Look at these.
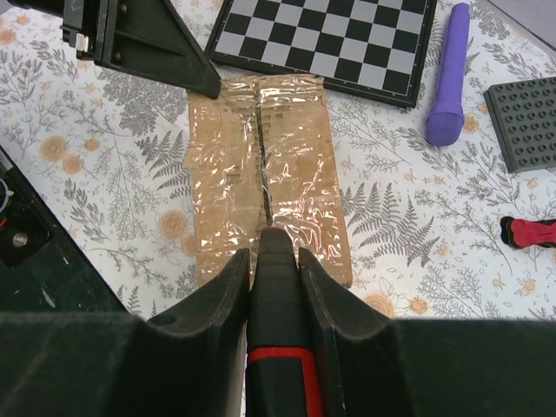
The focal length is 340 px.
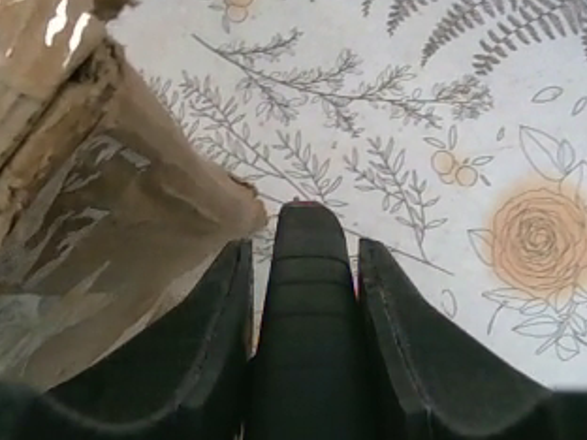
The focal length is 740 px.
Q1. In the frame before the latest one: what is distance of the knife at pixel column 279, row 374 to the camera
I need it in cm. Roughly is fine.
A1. 9

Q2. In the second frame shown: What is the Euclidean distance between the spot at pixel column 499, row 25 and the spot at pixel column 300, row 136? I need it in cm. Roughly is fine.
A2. 9

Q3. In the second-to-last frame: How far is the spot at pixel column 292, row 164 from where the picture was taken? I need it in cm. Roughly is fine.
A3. 25

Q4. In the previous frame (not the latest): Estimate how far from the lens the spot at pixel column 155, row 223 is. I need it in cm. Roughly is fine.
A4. 46

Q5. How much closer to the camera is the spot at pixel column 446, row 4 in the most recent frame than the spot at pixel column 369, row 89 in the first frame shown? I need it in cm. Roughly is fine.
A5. 19

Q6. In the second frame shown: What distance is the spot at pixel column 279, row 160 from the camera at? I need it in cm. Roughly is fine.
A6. 29

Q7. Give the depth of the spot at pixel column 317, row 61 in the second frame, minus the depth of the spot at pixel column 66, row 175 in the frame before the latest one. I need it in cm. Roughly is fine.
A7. -19

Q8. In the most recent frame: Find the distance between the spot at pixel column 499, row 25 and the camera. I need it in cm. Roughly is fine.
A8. 29

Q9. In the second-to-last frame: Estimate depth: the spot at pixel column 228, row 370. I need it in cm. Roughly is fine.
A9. 8

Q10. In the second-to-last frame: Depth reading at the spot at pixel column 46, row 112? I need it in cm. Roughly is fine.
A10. 51

